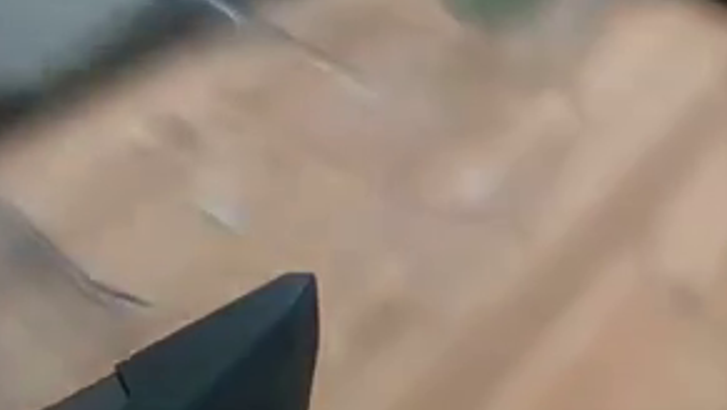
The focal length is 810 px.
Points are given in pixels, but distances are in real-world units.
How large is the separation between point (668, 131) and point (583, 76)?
78 millimetres

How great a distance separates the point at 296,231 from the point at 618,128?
8.77 inches

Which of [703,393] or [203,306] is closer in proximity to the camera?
[703,393]

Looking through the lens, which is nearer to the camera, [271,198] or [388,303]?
[388,303]

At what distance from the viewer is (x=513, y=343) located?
1.329 ft

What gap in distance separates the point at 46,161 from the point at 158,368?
48.0cm

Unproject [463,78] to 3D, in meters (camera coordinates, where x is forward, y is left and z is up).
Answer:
(0.572, -0.073, 0.090)

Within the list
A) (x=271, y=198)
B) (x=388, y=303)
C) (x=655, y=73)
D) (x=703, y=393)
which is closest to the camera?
(x=703, y=393)

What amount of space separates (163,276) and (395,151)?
0.161 meters

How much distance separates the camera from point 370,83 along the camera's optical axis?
57.1 cm

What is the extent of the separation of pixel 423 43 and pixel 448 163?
14.0 cm

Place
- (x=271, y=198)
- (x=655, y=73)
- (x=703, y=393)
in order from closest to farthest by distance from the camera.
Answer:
(x=703, y=393), (x=271, y=198), (x=655, y=73)

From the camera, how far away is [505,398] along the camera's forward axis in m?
0.382

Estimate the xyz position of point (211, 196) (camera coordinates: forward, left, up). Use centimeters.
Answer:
(49.5, 8.8, 0.6)

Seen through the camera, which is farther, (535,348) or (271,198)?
(271,198)

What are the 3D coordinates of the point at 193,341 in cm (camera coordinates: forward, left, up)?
(8.6, 1.7, -1.4)

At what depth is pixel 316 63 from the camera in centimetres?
59.2

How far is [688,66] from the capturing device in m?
0.571

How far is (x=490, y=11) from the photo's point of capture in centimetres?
59.7

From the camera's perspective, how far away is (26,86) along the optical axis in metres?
0.554

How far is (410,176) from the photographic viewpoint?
0.499 m

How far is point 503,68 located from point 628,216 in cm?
16.5

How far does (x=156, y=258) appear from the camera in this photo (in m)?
0.462
